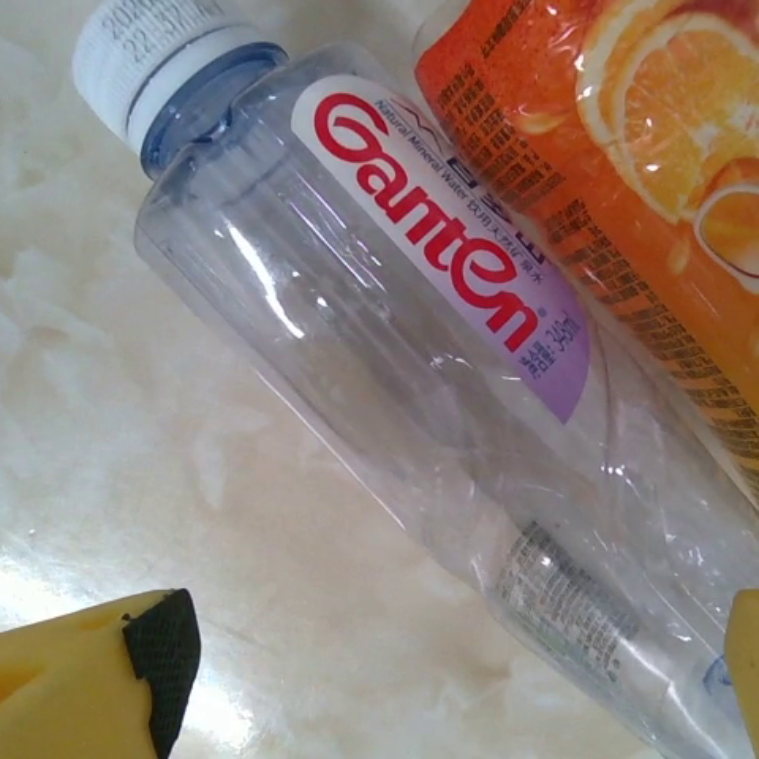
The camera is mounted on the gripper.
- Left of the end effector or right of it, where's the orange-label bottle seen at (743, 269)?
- right
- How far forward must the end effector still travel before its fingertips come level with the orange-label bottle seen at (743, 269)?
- 1.0 inches
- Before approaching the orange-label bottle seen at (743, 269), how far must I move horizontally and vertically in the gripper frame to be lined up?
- 1.7 inches to the right, 1.9 inches up
